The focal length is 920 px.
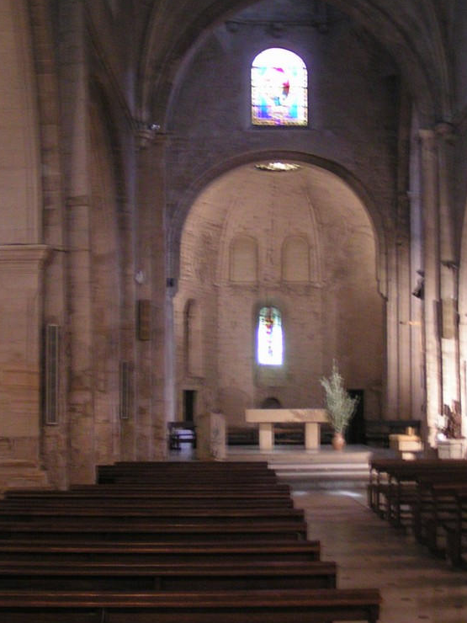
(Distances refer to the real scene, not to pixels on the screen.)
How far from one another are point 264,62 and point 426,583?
2090cm

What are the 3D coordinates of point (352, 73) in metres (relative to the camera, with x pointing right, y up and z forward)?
(3.56, 7.09, 27.22)

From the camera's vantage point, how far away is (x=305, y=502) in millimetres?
16066

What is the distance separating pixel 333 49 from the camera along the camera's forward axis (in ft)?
89.1

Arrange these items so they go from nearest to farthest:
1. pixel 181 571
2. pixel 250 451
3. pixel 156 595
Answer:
pixel 156 595 < pixel 181 571 < pixel 250 451

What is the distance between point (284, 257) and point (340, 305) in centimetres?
260

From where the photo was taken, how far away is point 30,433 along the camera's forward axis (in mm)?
10706

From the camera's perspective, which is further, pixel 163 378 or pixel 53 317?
pixel 163 378

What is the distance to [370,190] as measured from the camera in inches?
1059

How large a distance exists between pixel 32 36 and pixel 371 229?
871 inches

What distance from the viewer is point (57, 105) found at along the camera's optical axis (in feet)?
36.1

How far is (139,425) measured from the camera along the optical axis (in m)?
19.0

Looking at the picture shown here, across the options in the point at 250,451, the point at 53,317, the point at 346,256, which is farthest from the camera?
the point at 346,256

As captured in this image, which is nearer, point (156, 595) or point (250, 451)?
point (156, 595)

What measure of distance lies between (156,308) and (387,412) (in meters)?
9.25

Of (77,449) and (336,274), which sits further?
(336,274)

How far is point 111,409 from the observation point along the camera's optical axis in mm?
16579

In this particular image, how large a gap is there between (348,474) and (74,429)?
9.58 meters

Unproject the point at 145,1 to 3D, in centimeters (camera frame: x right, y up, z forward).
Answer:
(-186, 653, 1940)

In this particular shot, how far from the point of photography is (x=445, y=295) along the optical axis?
19.0 m

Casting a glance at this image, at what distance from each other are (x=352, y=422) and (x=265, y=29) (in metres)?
12.2

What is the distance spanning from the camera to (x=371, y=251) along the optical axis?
31977 mm

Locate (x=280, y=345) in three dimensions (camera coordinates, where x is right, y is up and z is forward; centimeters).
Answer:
(165, -119, 3230)
